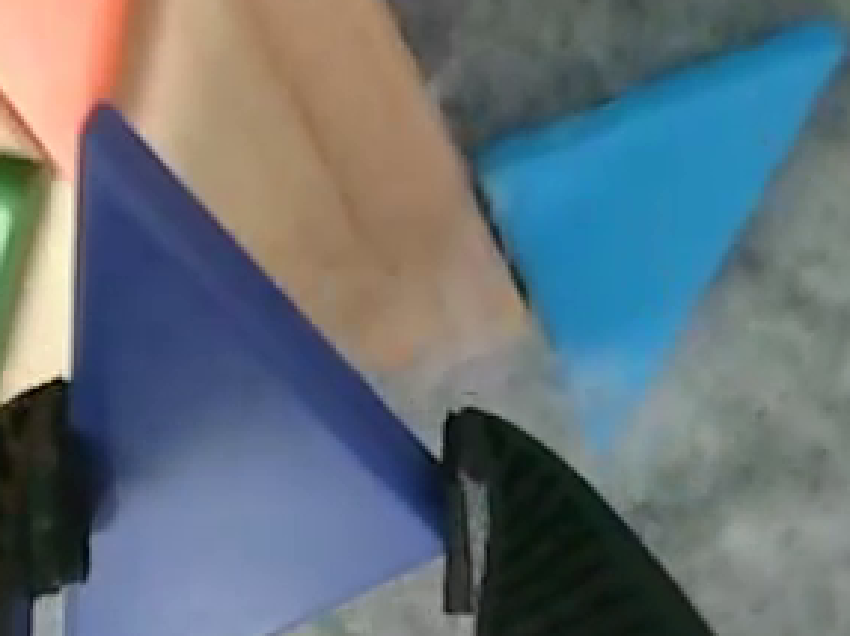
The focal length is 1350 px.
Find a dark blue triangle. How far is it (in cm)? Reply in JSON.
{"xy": [271, 494], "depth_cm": 11.5}
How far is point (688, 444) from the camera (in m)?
0.15
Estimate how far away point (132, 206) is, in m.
0.11
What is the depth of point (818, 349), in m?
0.14
